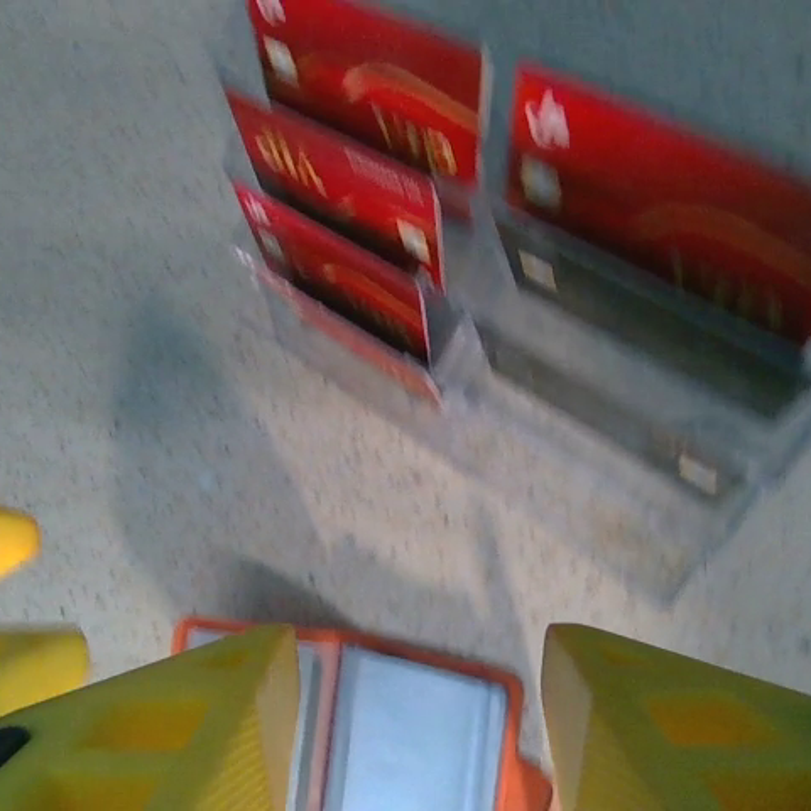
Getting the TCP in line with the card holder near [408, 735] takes 0 cm left and 16 cm down.
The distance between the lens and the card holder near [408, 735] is 26 cm.
